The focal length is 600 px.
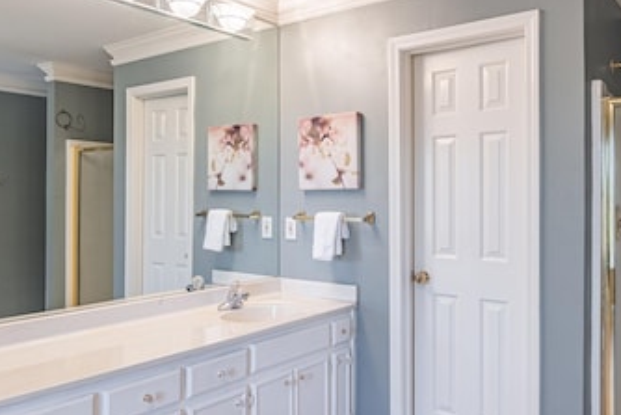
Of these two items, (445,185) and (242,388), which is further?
(445,185)

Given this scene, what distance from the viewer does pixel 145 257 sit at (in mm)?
2782

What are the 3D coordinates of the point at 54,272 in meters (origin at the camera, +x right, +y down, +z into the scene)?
(-1.01, 0.26, 2.40)

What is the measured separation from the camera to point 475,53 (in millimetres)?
2833

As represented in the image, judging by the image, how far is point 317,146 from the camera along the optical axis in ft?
10.4

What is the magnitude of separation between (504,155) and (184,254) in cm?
159

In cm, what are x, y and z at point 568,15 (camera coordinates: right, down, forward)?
(105, -77, 246)

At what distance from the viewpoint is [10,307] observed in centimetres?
224

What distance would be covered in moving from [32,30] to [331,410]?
82.3 inches

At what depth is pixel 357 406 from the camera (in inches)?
120

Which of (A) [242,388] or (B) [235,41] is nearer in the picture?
(A) [242,388]

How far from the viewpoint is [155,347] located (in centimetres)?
220

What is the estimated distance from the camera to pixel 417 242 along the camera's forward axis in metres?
3.02

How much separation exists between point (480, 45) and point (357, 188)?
2.90 feet

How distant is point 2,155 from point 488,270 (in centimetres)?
208

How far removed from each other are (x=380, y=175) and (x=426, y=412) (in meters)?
1.22

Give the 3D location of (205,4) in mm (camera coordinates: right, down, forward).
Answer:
(-490, -947, 2946)

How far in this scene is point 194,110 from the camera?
10.1 ft

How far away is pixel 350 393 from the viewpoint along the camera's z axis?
302cm

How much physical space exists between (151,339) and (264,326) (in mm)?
459
